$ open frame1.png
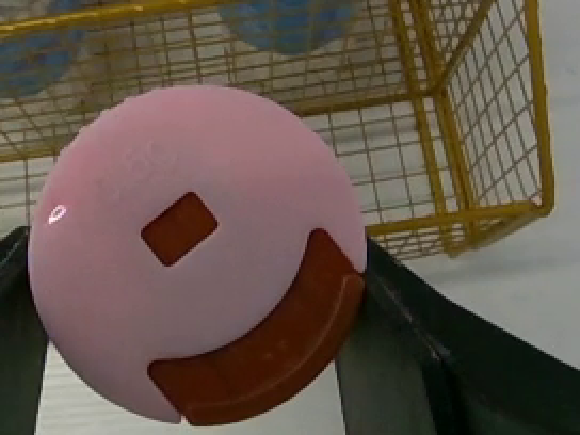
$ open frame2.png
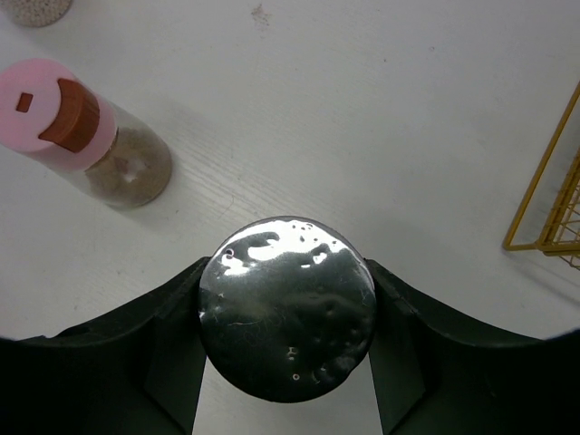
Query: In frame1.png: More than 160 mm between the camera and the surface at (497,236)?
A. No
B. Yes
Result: B.
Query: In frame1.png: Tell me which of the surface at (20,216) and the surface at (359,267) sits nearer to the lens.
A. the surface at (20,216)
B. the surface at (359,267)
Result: B.
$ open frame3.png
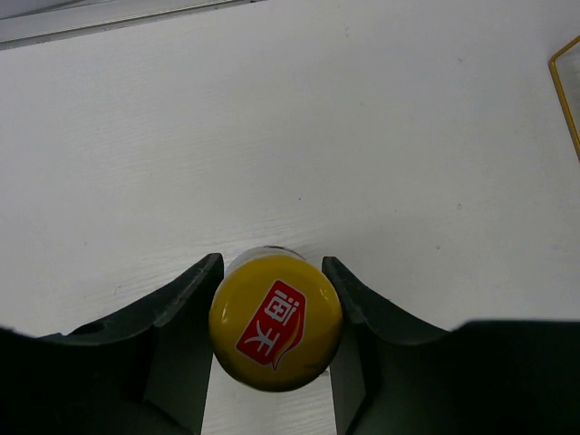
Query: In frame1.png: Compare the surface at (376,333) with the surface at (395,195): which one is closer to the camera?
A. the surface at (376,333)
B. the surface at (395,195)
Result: A.
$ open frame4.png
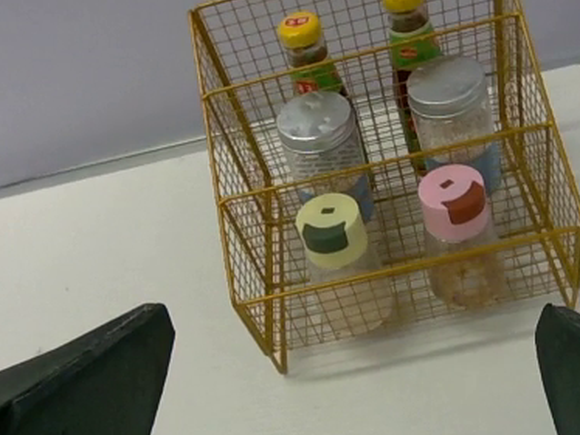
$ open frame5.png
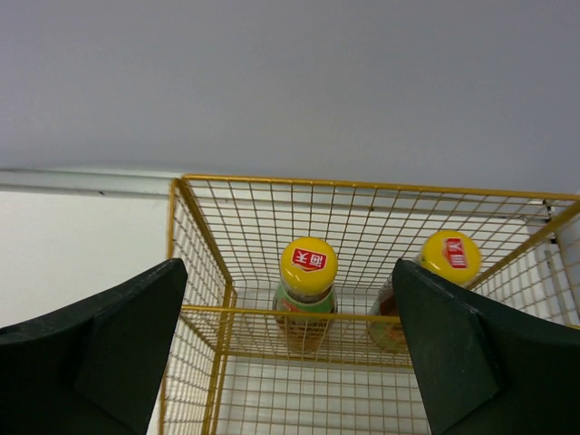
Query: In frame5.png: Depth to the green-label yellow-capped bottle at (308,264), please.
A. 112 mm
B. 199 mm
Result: B.
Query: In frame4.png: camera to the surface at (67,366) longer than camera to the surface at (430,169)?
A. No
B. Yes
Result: A.
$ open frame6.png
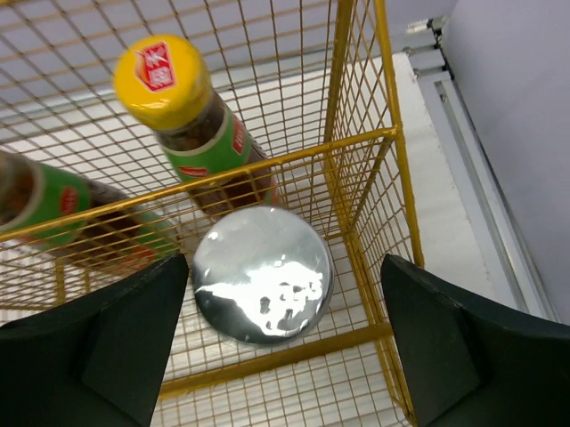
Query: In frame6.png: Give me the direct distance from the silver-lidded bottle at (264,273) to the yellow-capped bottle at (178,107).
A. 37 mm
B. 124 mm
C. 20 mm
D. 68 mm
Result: D.
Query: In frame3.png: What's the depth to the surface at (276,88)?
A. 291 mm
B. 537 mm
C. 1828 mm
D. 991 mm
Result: A.
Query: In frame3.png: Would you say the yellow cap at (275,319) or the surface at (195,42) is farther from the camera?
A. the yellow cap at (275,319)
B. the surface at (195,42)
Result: B.
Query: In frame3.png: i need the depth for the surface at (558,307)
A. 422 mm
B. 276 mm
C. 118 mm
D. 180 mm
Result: B.
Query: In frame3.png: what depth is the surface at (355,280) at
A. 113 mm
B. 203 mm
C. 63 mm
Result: A.
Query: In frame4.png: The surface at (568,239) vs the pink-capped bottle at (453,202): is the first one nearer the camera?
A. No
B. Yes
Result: A.
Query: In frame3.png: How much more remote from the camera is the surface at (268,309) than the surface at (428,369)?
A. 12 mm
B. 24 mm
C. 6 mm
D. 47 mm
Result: D.
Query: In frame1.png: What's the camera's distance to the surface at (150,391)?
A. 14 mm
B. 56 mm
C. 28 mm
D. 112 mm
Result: D.
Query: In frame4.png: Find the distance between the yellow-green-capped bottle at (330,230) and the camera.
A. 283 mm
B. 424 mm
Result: B.
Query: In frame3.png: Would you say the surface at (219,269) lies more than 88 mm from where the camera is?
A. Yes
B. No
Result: A.
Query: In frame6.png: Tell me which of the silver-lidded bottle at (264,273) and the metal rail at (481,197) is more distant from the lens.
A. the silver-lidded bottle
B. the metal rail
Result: B.
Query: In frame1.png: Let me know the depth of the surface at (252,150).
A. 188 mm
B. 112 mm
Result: B.
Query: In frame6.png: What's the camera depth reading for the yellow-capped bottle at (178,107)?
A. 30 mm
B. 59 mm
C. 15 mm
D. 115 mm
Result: D.
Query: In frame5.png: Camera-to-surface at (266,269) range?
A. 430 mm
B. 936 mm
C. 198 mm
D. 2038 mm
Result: A.
